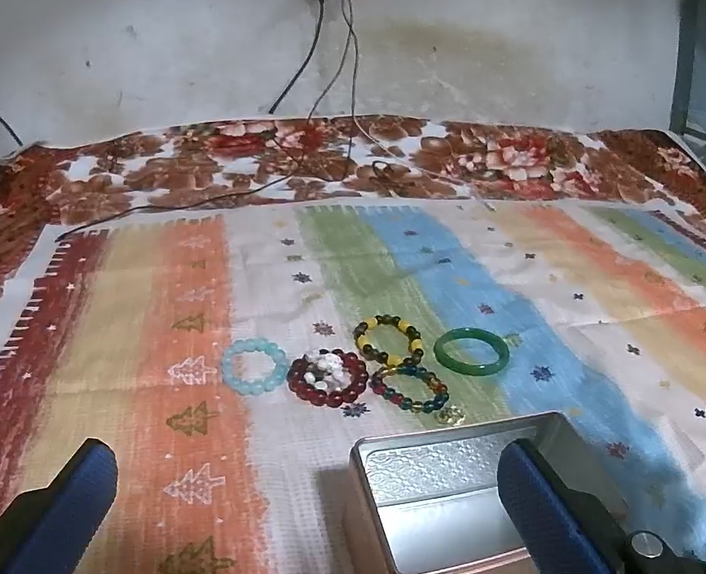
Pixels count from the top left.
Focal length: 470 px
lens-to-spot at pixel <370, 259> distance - 0.63 m
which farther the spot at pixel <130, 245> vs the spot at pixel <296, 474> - the spot at pixel <130, 245>
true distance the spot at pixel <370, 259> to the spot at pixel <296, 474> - 0.37 m
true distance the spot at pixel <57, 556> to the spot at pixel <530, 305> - 0.54 m
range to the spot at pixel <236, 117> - 1.11 m
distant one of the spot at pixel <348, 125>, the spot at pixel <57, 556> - the spot at pixel <348, 125>
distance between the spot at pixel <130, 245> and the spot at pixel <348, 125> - 0.66 m
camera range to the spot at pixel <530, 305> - 0.54 m
